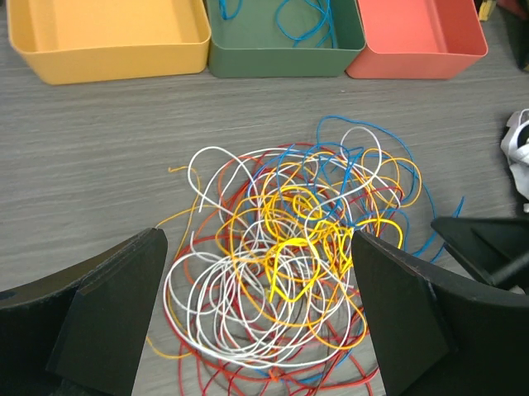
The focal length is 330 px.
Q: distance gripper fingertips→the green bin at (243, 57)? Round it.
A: approx. 27cm
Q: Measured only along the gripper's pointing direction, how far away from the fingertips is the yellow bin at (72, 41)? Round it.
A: approx. 28cm
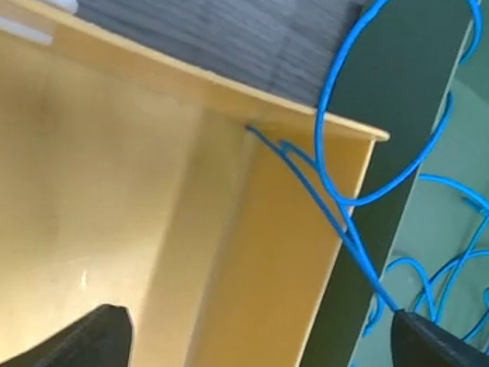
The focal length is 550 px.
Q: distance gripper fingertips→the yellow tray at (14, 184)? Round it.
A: approx. 8cm
